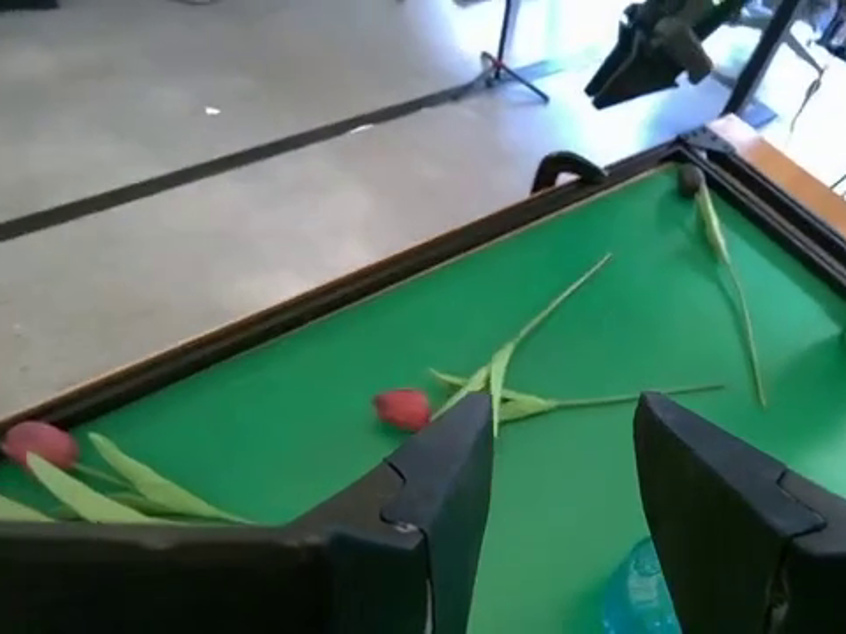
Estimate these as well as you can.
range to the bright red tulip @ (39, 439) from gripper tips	44.2 centimeters
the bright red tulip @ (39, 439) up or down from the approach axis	down
